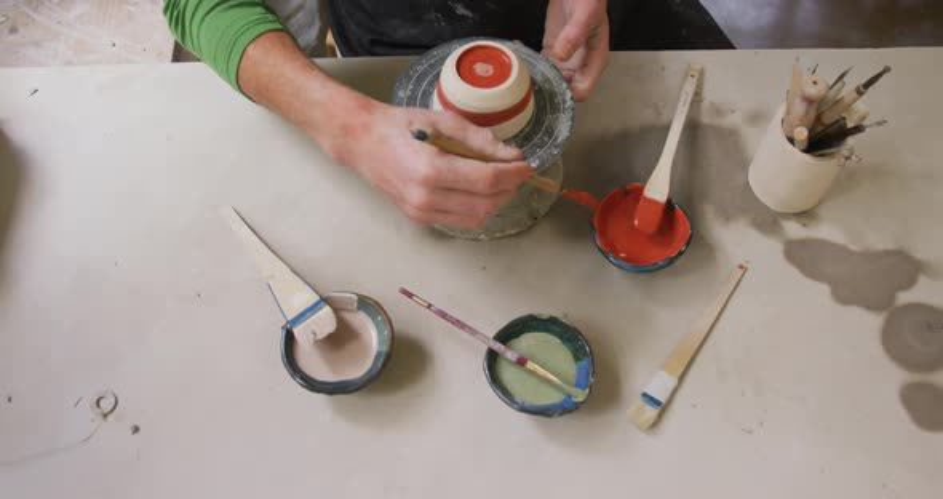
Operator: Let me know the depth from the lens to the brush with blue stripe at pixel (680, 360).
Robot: 83.3 cm
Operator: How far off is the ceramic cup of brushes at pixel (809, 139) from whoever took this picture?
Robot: 83.0 cm
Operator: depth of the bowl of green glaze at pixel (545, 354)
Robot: 83.9 cm
